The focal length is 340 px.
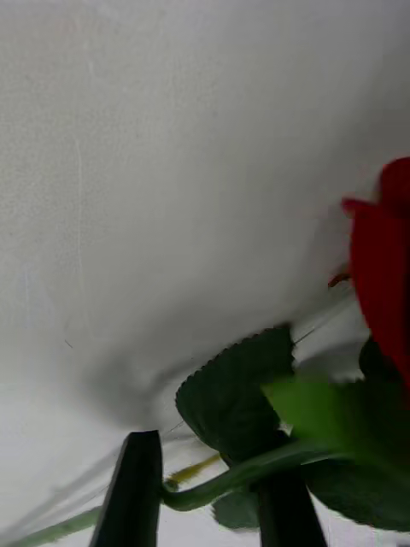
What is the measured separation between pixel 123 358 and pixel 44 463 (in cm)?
6.8

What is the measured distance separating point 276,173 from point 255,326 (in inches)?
1.55

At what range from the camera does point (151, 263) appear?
68mm

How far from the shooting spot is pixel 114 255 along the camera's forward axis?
6.6 centimetres

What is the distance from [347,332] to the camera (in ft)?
0.29

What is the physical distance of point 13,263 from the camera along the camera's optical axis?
0.214 feet

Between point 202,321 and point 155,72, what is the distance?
5.2 cm

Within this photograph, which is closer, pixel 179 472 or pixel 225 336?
pixel 225 336

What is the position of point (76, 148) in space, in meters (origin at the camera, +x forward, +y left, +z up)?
(0.053, 0.020, 0.020)

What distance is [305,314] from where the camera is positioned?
0.271 feet

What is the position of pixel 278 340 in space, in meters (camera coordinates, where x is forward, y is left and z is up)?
(0.083, -0.019, -0.016)

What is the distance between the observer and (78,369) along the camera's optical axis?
8.8 centimetres

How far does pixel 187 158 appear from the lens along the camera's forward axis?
0.06 metres

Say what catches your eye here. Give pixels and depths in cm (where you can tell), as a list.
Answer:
- serrated leaf (235, 389): 8.6 cm
- green stem (231, 479)

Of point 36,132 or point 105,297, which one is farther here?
point 105,297

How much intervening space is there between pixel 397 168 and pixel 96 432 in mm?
110

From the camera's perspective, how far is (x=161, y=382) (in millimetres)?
94

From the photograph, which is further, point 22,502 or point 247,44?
point 22,502
